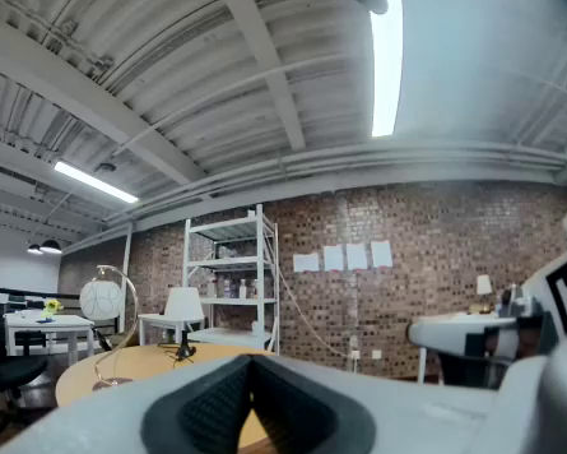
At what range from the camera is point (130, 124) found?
1.402m

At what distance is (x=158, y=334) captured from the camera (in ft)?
6.901

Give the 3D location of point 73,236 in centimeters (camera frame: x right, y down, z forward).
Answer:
(-524.4, -0.6, 306.5)

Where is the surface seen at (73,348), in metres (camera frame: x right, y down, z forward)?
(-1.995, 1.123, 0.896)

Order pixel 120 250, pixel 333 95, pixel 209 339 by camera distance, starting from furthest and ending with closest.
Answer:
pixel 120 250
pixel 333 95
pixel 209 339

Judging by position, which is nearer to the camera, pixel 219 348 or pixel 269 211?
pixel 219 348

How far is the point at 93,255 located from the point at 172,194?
9.917 feet

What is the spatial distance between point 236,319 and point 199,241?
48.21 inches

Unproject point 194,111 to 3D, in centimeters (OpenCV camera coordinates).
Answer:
(-84.7, -122.3, 171.6)

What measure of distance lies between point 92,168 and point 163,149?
1.384 metres

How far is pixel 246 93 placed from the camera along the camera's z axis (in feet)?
5.445

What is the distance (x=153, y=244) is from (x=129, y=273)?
78.9 centimetres

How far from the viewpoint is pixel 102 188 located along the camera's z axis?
5.289ft

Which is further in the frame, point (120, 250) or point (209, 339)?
point (120, 250)

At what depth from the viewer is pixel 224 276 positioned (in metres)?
2.279

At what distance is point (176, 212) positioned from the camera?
111.14 inches

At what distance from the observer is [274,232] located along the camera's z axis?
7.583 ft

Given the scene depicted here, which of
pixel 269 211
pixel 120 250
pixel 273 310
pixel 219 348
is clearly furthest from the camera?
pixel 120 250

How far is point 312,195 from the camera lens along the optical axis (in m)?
2.405

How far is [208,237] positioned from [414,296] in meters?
2.460

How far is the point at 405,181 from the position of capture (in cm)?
220.9

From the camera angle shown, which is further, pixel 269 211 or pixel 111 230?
pixel 111 230

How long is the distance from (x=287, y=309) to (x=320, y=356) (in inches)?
24.87
